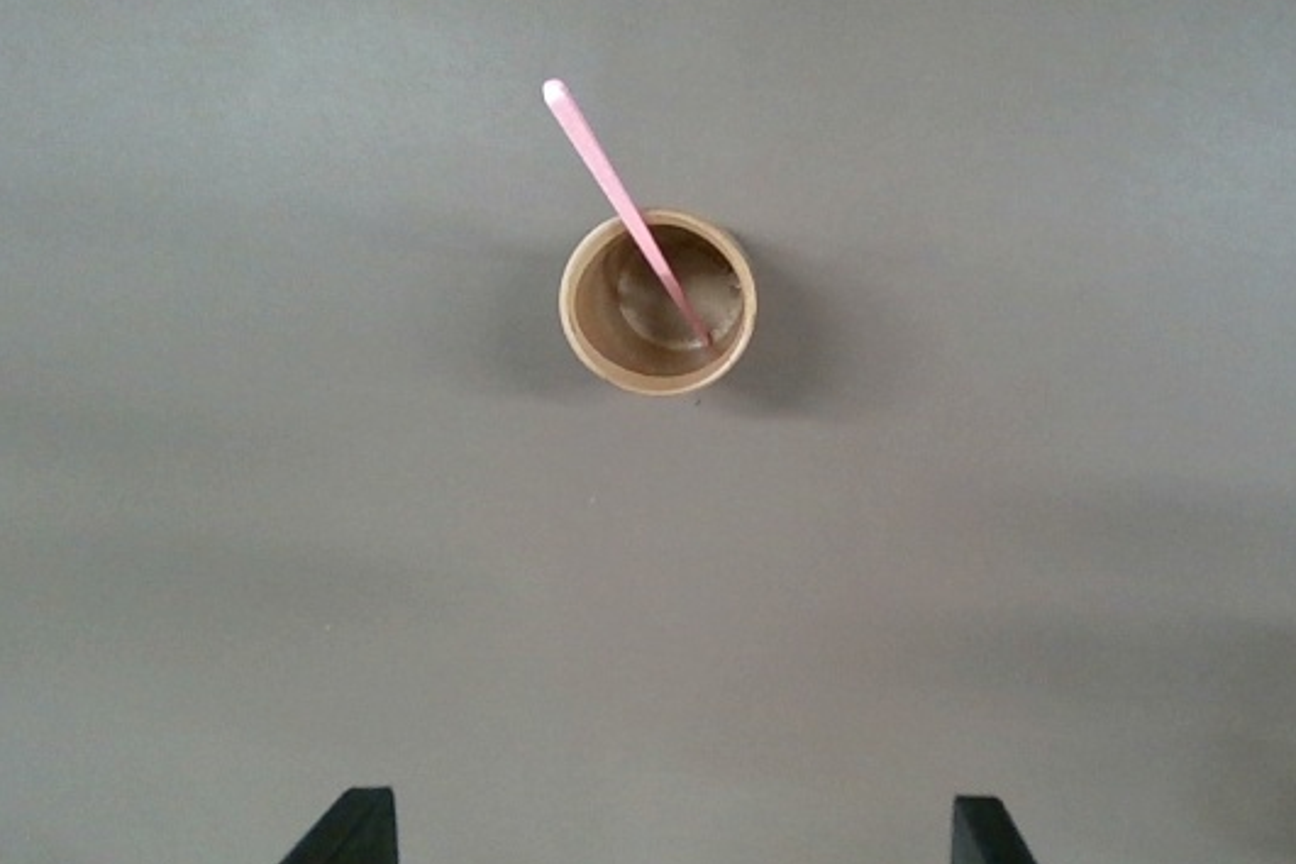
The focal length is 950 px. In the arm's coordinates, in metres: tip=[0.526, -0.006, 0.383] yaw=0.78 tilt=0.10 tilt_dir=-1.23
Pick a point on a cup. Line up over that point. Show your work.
Cup: pixel (633, 303)
Spot straight below the gripper: (749, 437)
Error right in the image ≈ -0.063 m
Error up in the image ≈ 0.077 m
Image right, in the arm's axes = (cos(yaw), sin(yaw)) = (cos(0.78), sin(0.78)) = (0.711, 0.703)
Image up, in the arm's axes = (-sin(yaw), cos(yaw)) = (-0.703, 0.711)
Move = error right × image right + error up × image up = -0.063 × (0.711, 0.703) + 0.077 × (-0.703, 0.711) = (-0.099, 0.010) m
New position = tip + move = (0.526, -0.006) + (-0.099, 0.010) = (0.427, 0.004) m
Distance to move = √((-0.099)² + 0.010²) = 0.100 m
Lined up before the move (within 0.02 m)? 0.100 ≥ 0.02, so no
